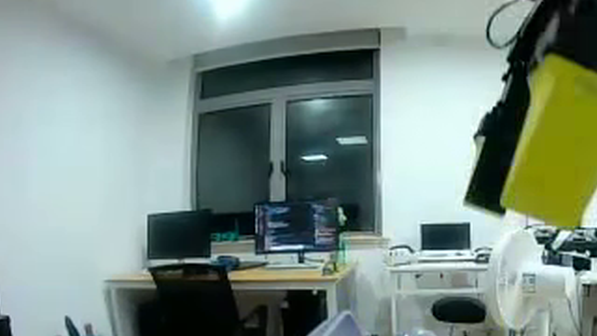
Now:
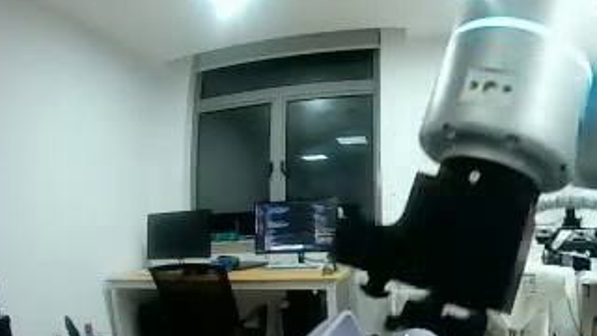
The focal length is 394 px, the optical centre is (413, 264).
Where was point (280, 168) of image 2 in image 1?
[280, 169]
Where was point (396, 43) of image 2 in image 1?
[396, 43]
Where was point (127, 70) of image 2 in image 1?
[127, 70]
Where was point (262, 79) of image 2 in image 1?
[262, 79]
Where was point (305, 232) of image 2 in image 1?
[304, 232]
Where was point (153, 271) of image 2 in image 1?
[153, 271]
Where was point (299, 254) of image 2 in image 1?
[299, 254]
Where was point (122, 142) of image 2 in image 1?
[122, 142]
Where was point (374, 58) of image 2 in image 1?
[374, 58]
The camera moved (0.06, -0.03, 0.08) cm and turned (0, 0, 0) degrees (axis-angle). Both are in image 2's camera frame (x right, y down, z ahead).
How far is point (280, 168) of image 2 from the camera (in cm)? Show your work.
Match in image 1: (280, 169)
Lens distortion: too large to triangulate
Depth by eye ≈ 291.8 cm
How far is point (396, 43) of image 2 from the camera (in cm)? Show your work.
Match in image 1: (396, 43)
Lens distortion: too large to triangulate
Depth by eye ≈ 269.0 cm
